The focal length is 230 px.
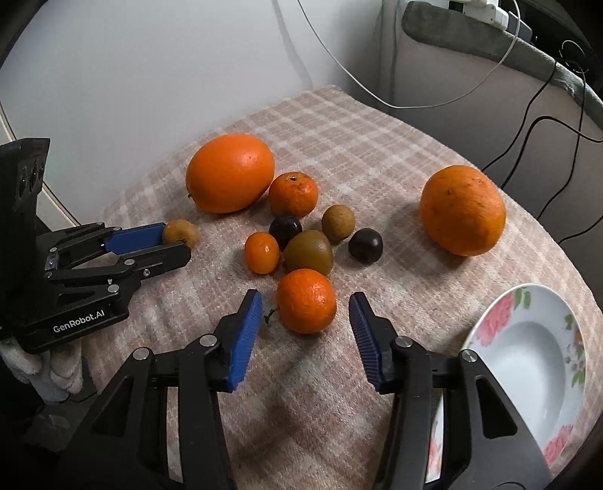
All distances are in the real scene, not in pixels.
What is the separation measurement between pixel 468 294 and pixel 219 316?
177 millimetres

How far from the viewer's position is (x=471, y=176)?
128mm

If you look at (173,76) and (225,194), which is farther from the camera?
(173,76)

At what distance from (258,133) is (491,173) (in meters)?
0.39

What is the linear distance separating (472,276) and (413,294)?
0.06 meters

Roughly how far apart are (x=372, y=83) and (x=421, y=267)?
0.43 metres

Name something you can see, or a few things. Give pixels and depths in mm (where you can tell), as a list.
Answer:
- brown-green fruit [180, 233]: 156 mm
- flowered plate [498, 312]
- kumquat [262, 253]: 145 mm
- mandarin [293, 193]: 164 mm

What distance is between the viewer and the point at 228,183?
158mm

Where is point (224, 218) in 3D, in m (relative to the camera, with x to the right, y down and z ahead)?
(-0.066, -0.017, 0.187)

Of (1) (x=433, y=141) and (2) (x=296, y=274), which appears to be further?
(1) (x=433, y=141)

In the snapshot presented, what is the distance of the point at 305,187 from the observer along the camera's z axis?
0.547ft

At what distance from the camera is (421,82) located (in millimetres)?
319

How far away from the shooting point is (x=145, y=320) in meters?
0.14

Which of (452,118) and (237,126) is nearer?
(237,126)

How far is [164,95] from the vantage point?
207mm

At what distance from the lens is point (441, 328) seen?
0.414 feet

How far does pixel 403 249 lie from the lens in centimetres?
16.2

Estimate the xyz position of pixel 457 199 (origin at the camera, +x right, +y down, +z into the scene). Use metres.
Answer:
(0.100, -0.025, 0.125)
